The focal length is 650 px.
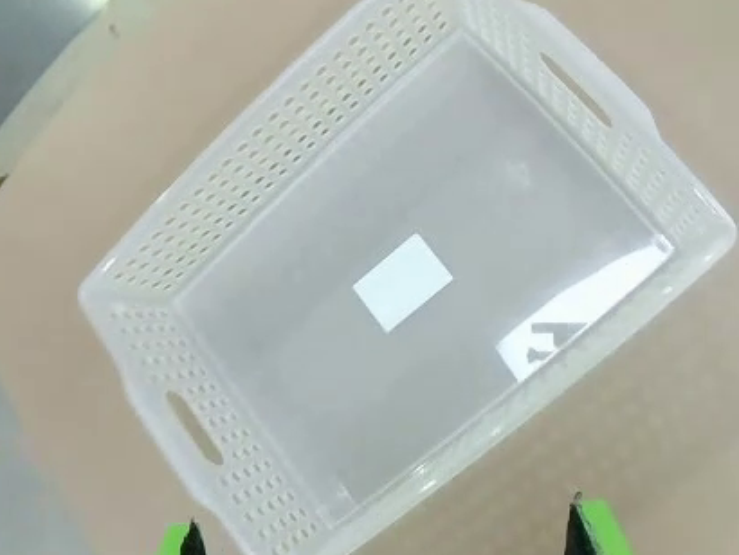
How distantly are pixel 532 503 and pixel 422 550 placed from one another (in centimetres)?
7.2

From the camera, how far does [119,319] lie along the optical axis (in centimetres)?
36.6

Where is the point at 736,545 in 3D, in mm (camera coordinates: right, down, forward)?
(207, 146, 305)

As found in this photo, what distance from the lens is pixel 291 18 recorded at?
1.357 ft

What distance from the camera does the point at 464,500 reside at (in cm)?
35.6

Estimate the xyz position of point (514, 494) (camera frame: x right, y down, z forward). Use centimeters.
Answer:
(8.2, 12.1, 34.8)

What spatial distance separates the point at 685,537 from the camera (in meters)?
0.32

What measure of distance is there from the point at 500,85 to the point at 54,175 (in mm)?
336

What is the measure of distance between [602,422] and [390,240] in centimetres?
16.0

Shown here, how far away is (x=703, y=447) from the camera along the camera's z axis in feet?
1.04

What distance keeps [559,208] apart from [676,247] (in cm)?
6.9

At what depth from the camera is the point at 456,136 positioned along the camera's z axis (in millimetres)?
376

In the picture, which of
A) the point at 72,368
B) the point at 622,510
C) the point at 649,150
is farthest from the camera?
the point at 72,368

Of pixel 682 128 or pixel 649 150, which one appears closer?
pixel 649 150

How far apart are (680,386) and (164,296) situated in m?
0.32

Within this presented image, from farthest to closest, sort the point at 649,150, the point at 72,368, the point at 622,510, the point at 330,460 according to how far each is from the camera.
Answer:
the point at 72,368 → the point at 330,460 → the point at 622,510 → the point at 649,150

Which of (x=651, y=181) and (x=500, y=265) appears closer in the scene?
(x=651, y=181)

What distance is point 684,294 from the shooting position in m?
0.33

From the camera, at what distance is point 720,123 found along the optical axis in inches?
12.94

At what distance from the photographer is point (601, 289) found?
344 millimetres

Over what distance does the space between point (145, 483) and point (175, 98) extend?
10.68 inches

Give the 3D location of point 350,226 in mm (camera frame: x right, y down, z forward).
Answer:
(-11, -31, 391)

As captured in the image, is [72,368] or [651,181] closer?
[651,181]
